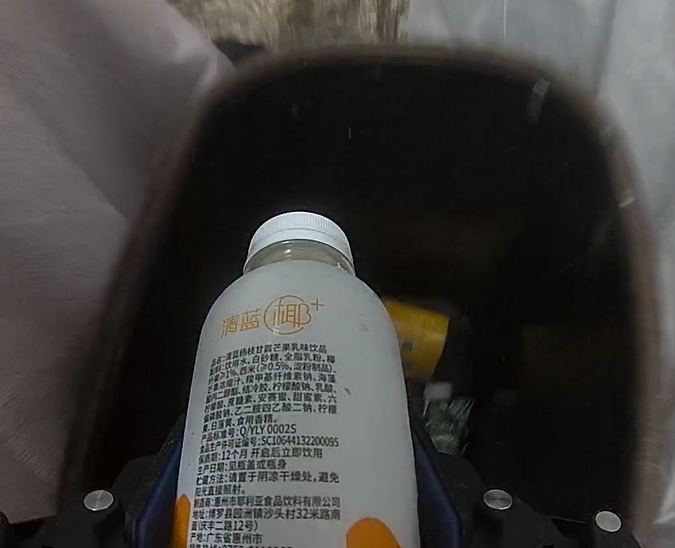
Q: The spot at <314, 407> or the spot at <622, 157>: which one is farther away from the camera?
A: The spot at <622, 157>.
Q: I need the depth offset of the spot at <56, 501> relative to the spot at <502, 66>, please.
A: Around -60 mm.
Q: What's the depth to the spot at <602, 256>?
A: Around 146 mm.
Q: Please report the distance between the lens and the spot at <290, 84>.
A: Around 194 mm.
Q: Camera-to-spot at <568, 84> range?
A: Around 162 mm.
